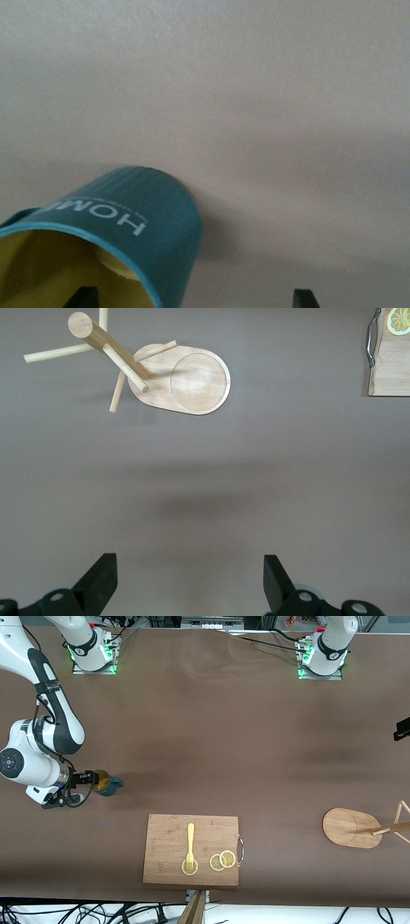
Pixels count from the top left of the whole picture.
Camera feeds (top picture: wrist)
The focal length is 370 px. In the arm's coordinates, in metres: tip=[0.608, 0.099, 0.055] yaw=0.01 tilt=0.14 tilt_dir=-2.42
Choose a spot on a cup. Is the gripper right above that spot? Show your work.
Cup: at (131, 220)
Where the gripper would land: (215, 242)
Error right in the image: about -0.025 m
Error up in the image: about 0.041 m
Image right, in the arm's axes = (cos(yaw), sin(yaw)) = (cos(0.01), sin(0.01)) = (1.000, 0.010)
Image up, in the arm's axes = (-sin(yaw), cos(yaw)) = (-0.010, 1.000)
Move = error right * image right + error up * image up = -0.025 * (1.000, 0.010) + 0.041 * (-0.010, 1.000) = (-0.025, 0.041) m
New position = tip + move = (0.608, 0.099) + (-0.025, 0.041) = (0.583, 0.140) m
Length of the move = sqrt((-0.025)^2 + 0.041^2) = 0.048 m
Lined up (within 0.02 m)? 0.048 >= 0.02, so no
